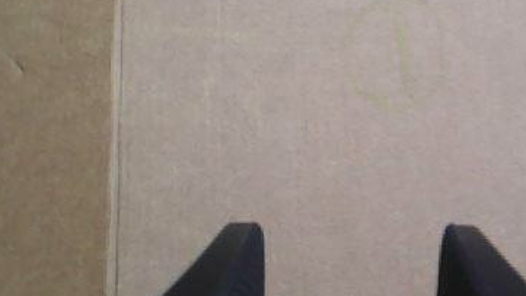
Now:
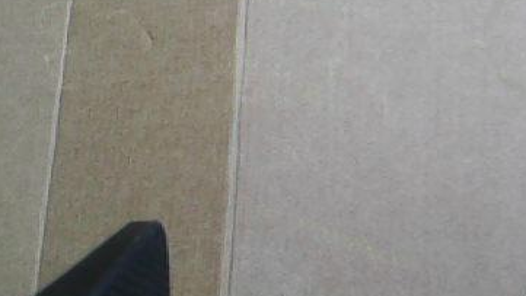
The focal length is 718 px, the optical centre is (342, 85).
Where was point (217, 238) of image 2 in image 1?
[100, 255]
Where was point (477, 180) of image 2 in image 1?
[343, 179]
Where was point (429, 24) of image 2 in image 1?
[293, 47]
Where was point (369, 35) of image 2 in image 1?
[240, 58]
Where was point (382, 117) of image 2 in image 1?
[256, 130]
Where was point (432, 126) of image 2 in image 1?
[301, 135]
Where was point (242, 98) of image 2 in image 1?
[120, 121]
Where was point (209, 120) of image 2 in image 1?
[86, 143]
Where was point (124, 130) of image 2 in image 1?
out of view
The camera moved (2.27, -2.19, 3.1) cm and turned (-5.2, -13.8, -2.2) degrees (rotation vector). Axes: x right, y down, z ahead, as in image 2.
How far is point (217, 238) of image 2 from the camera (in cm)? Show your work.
In image 1: (100, 255)
Lens distortion: small
Without the rotation = (100, 255) rotated by (5.2, 13.8, 2.2) degrees = (279, 175)
Shift in y = 175 - 238 = -63 px
Pixels from centre = 175 - 85 = 90 px
Depth = (focal length * move down - pixels from centre * move ahead) / shift = (718 * (-2.19) - 90 * 3.1) / (-63) = (-1572.42 - 279) / (-63) = -1851.42 / (-63) = 29.4 cm
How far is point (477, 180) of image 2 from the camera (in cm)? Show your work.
In image 1: (343, 179)
Lens distortion: small
Without the rotation = (343, 179) rotated by (5.2, 13.8, 2.2) degrees = (516, 118)
Shift in y = 118 - 180 = -62 px
Pixels from centre = 118 - 85 = 33 px
Depth = (focal length * move down - pixels from centre * move ahead) / shift = (718 * (-2.19) - 33 * 3.1) / (-62) = (-1572.42 - 102.3) / (-62) = -1674.72 / (-62) = 27.0 cm
